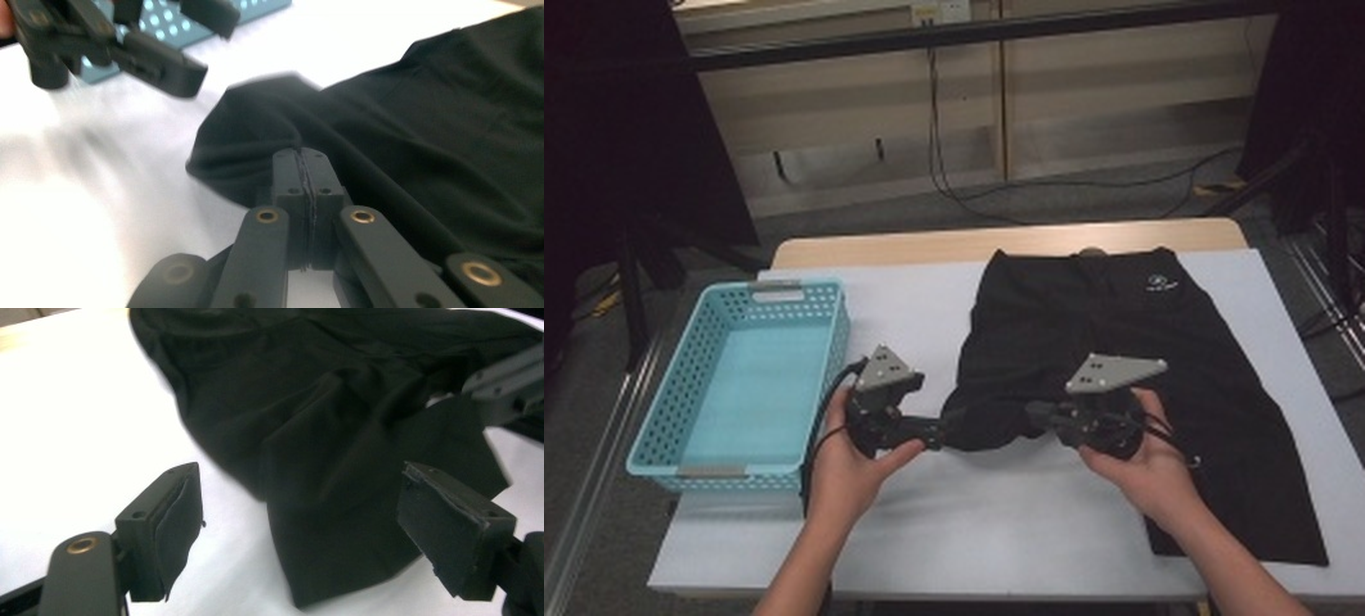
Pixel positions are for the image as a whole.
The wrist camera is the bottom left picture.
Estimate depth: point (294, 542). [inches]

5.1in

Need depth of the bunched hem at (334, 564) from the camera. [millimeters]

127mm

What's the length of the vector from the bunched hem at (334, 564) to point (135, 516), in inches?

3.7in

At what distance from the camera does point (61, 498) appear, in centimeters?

16.5cm

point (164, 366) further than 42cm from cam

no

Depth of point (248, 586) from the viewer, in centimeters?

14.3cm

